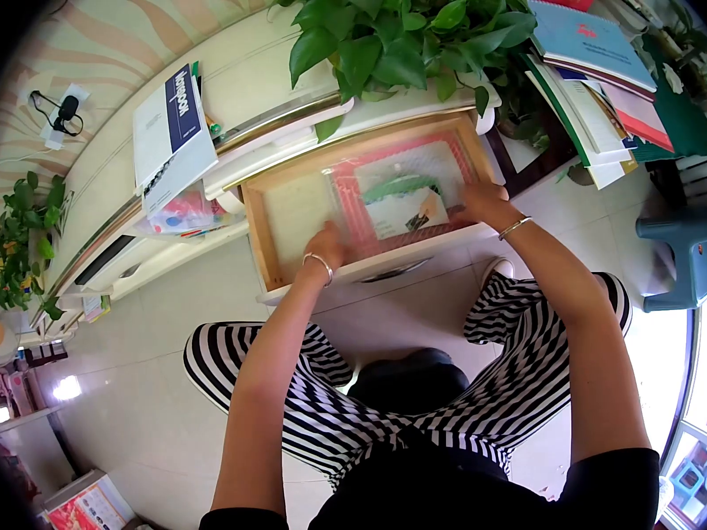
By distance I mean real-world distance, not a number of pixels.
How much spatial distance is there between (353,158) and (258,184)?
21.8cm

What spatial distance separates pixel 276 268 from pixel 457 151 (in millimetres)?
462

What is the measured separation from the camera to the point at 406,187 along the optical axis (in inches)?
20.01

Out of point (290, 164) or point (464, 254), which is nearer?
point (290, 164)

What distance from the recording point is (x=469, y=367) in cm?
66.0

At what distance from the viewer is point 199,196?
1.738 ft

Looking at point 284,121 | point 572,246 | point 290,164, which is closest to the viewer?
point 284,121

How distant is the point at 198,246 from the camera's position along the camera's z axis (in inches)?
27.36

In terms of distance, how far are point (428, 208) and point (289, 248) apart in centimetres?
29.9

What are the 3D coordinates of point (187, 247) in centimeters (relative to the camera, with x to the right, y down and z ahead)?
(-48.4, -5.3, 68.4)

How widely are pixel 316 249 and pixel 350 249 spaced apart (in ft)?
0.33

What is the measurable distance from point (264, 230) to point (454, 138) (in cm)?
45.4

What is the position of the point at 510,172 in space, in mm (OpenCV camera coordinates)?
(365, -221, 534)

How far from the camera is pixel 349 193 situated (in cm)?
54.2

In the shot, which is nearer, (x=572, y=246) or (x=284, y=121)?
(x=284, y=121)

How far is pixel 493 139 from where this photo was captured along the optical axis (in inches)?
21.44

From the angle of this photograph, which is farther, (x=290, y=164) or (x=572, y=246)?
(x=572, y=246)

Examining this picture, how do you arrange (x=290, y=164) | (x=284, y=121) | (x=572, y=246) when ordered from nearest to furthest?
(x=284, y=121) < (x=290, y=164) < (x=572, y=246)

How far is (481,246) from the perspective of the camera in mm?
680

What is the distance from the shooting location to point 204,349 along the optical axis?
332 millimetres

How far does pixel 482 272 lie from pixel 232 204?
63.8cm

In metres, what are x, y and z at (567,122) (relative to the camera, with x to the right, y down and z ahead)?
(0.286, -0.199, 0.245)

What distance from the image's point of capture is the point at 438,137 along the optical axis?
0.51 meters
